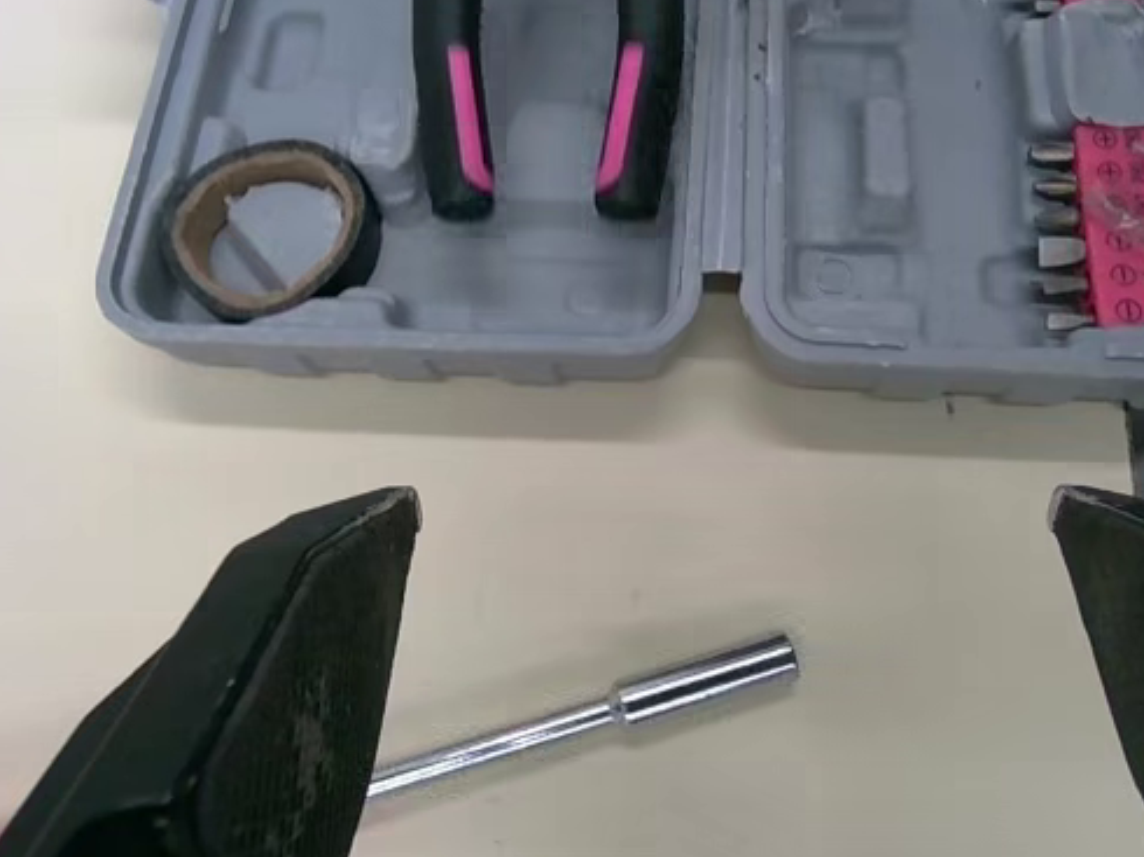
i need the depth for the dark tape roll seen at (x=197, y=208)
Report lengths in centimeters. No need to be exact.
19
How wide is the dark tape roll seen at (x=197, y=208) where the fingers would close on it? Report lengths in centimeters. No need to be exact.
4
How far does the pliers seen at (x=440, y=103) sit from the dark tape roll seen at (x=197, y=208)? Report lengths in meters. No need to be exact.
0.06
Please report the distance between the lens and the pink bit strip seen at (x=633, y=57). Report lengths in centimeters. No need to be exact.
18
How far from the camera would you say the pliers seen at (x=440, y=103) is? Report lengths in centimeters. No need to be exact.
18
